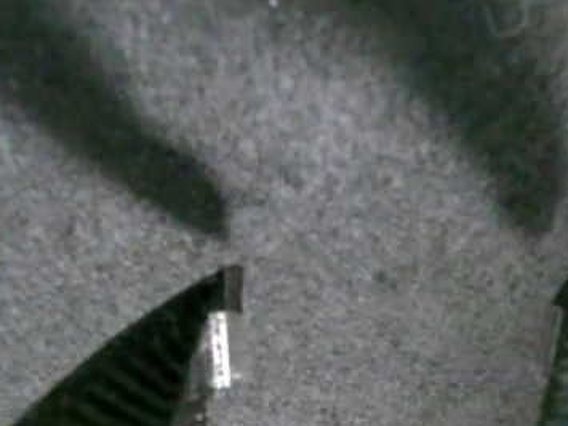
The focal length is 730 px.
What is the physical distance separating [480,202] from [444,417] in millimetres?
59

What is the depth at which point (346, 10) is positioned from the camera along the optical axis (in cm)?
10.1

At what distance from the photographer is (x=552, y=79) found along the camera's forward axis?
103 mm

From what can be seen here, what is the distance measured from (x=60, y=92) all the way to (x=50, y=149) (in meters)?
0.012

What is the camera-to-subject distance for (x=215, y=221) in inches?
5.07

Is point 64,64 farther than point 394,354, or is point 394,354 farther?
point 394,354

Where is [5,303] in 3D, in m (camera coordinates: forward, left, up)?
(0.151, 0.057, -0.018)

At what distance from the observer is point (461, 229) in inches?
4.84

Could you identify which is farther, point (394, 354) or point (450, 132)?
point (394, 354)

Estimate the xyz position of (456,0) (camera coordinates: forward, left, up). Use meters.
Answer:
(0.098, -0.024, 0.029)

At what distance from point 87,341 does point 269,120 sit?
0.070 m

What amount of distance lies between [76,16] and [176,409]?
5.8 centimetres

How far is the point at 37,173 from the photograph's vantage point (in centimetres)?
12.7

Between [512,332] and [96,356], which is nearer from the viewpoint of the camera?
[96,356]

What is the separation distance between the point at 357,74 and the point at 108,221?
0.178ft

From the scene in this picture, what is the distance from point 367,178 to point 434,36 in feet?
0.088

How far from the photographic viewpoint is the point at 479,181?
116mm

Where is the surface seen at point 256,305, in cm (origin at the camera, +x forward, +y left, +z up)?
(14.1, 0.5, -1.8)

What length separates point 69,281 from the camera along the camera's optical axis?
5.66 inches

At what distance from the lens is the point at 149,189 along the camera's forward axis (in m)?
0.126

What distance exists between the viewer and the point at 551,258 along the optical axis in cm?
12.5
